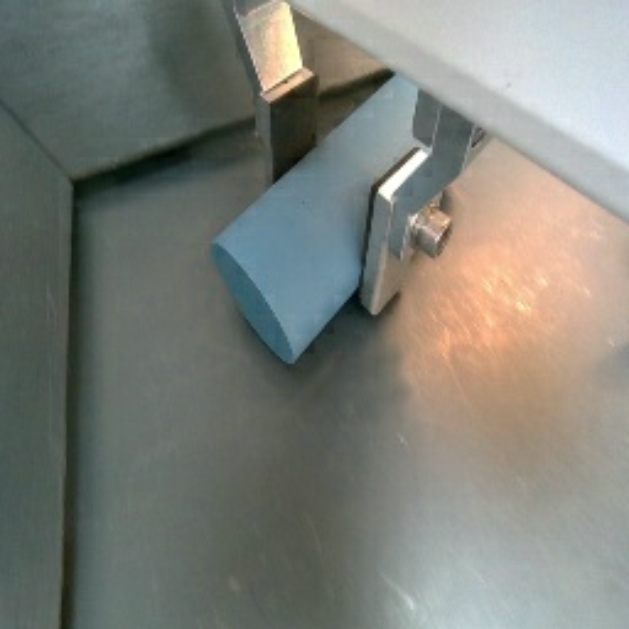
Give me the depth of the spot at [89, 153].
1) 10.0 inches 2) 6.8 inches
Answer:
2
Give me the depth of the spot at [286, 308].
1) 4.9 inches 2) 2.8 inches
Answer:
1
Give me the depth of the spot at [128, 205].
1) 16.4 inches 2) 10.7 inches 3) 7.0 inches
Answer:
3
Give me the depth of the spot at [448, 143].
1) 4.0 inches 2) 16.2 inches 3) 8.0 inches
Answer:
1
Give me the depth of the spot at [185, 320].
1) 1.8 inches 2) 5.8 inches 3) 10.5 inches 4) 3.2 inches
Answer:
2
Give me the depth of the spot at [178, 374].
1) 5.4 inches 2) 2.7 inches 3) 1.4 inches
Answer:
1
